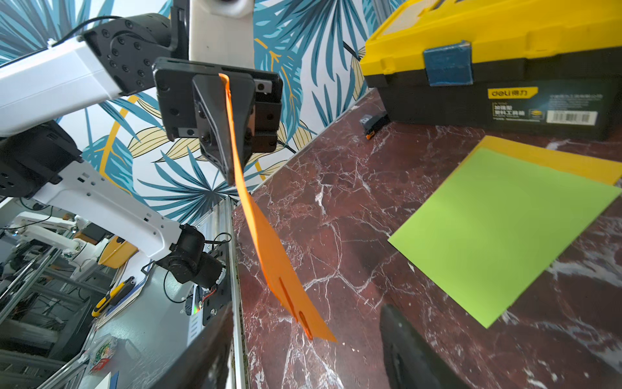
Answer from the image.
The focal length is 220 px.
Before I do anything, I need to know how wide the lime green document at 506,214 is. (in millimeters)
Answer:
approximately 209 mm
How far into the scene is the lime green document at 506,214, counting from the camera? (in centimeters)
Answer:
approximately 28.7 cm
